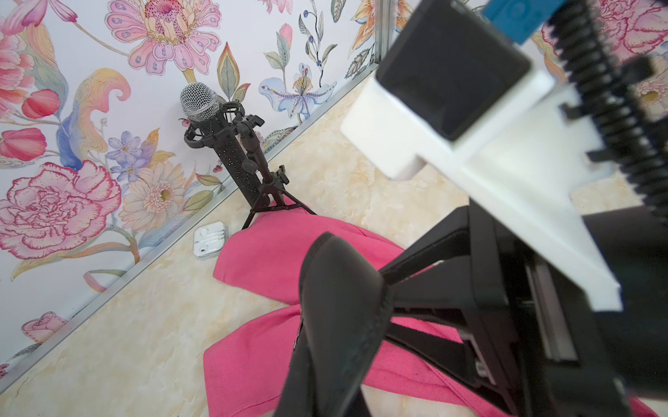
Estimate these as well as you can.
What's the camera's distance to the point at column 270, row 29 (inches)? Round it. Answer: 18 inches
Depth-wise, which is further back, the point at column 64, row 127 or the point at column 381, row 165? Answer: the point at column 64, row 127
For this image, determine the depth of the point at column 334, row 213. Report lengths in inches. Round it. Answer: 19 inches
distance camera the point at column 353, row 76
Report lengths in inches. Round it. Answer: 28 inches
